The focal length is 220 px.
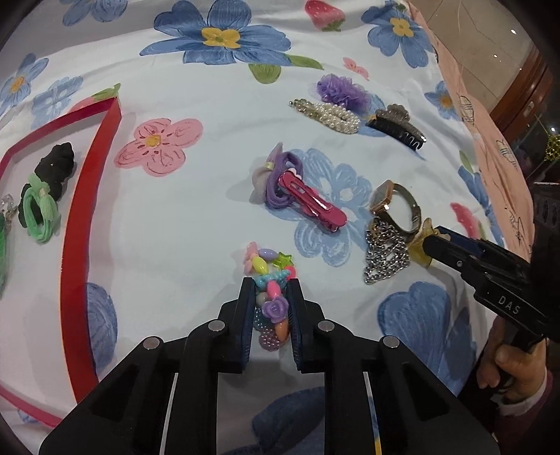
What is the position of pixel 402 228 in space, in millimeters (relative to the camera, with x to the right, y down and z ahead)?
(127, -2, 179)

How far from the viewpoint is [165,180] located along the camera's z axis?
0.489ft

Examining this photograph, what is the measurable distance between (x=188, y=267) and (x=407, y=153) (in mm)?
291

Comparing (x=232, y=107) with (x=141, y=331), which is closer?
(x=141, y=331)

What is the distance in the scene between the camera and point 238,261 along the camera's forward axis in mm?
134

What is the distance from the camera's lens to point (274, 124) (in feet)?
0.651

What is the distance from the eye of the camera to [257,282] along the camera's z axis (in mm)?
118

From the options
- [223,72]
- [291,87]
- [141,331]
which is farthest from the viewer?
[291,87]

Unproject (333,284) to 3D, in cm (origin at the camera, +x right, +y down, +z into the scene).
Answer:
(4.3, 3.7, 13.9)

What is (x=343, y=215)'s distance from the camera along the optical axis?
0.155 metres

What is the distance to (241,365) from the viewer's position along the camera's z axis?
6.6 cm

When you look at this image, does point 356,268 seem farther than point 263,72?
No

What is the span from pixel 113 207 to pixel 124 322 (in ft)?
0.278

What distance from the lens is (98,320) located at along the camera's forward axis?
0.093 metres

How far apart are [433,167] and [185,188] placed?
13.26 inches

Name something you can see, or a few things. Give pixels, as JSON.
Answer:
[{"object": "pink cloth", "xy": [487, 116]}, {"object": "purple hair tie", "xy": [273, 188]}, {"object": "red tray", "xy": [75, 224]}, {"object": "black scrunchie", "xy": [58, 163]}, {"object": "colourful bead bracelet", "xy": [270, 277]}]

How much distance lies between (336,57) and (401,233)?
1.474ft

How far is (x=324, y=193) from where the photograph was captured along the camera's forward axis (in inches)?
6.89
